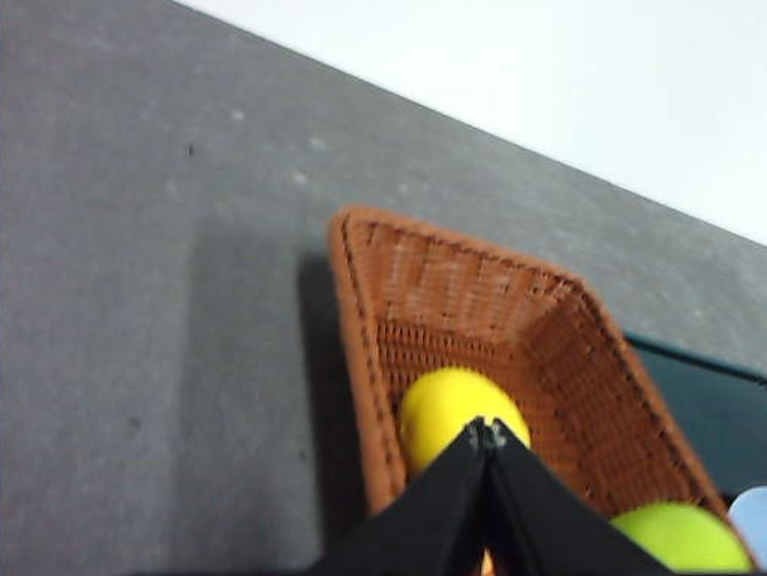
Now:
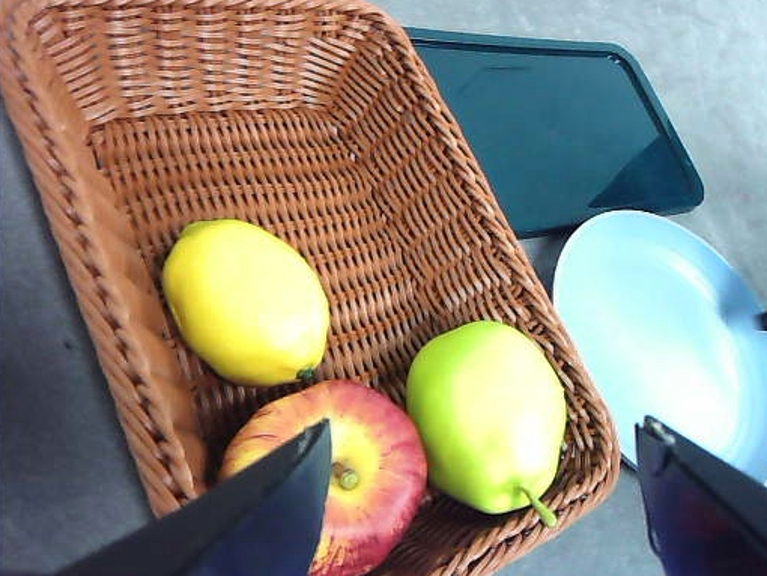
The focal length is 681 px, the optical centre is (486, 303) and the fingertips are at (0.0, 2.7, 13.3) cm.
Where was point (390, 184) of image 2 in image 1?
[573, 406]
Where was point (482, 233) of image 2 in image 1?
[660, 446]
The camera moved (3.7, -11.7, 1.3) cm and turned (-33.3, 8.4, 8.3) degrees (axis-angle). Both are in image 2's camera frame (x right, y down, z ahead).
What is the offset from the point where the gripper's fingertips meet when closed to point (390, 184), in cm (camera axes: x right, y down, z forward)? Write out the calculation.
In image 1: (573, 406)
Lens distortion: small
Without the rotation = (573, 406) rotated by (33.3, -8.4, -8.3) degrees = (457, -16)
Shift in y = -16 - 184 = -200 px
Pixels from centre = -16 - 303 = -319 px
Depth = (focal length * move down - pixels from centre * move ahead) / shift = (681 * (-11.7) - (-319) * 1.3) / (-200) = (-7967.7 - (-414.7)) / (-200) = -7553 / (-200) = 37.8 cm
Right of the camera = (x - centre x) * depth / focal length = (390 - 486) * 37.8 / 681 = -5.3 cm
Down from the camera = (y - centre y) * depth / focal length = (184 - 303) * 37.8 / 681 = -6.6 cm
From the fingertips = (right, down, depth) - fingertips = (-5.3, -6.6, 37.8) - (0.0, 2.7, 13.3) = (-5.3, -9.3, 24.5) cm
Between the fingers? no
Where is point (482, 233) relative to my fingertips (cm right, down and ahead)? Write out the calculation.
In image 1: (660, 446)
Lens distortion: small
Without the rotation = (660, 446) rotated by (33.3, -8.4, -8.3) degrees = (551, 17)
Shift in y = 17 - 233 = -216 px
Pixels from centre = 17 - 303 = -286 px
Depth = (focal length * move down - pixels from centre * move ahead) / shift = (681 * (-11.7) - (-286) * 1.3) / (-216) = (-7967.7 - (-371.8)) / (-216) = -7595.9 / (-216) = 35.2 cm
Right of the camera = (x - centre x) * depth / focal length = (482 - 486) * 35.2 / 681 = -0.2 cm
Down from the camera = (y - centre y) * depth / focal length = (233 - 303) * 35.2 / 681 = -3.6 cm
From the fingertips = (right, down, depth) - fingertips = (-0.2, -3.6, 35.2) - (0.0, 2.7, 13.3) = (-0.2, -6.3, 21.9) cm
Between the fingers? no
